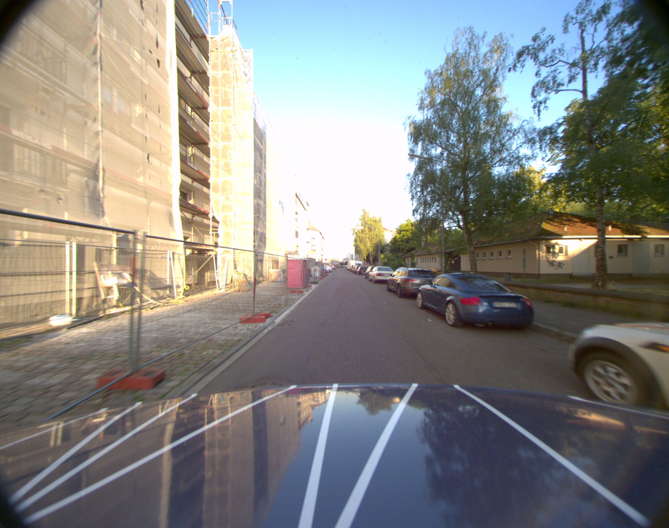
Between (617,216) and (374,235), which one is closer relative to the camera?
(617,216)

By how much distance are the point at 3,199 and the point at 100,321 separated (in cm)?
398

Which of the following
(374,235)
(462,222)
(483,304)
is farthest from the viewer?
(374,235)

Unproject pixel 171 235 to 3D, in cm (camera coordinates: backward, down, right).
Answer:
(-1214, -159, -850)

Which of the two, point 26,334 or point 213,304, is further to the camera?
point 213,304

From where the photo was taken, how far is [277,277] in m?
21.3

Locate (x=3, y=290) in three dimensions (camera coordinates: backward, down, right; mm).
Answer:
(-6123, 635, -8658)

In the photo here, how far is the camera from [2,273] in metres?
6.10

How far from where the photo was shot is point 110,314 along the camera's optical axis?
23.4 ft

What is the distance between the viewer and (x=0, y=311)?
6.12m

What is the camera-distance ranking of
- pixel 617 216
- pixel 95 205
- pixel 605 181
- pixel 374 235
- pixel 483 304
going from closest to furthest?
1. pixel 483 304
2. pixel 95 205
3. pixel 605 181
4. pixel 617 216
5. pixel 374 235

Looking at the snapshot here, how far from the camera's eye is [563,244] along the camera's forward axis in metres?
17.5

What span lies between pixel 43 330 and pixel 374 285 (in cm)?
1652

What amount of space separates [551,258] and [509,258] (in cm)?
366

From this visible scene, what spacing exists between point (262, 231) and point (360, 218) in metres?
44.8

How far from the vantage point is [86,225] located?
8.12 metres

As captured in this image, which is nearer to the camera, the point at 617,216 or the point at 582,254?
the point at 617,216

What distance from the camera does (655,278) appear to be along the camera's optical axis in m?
17.0

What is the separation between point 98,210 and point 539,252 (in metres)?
24.9

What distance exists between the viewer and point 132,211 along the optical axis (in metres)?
9.88

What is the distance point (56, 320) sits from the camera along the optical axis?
19.5ft

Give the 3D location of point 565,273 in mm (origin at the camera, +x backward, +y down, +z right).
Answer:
(-17510, 547, 17111)

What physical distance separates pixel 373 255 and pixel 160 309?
56.7 metres
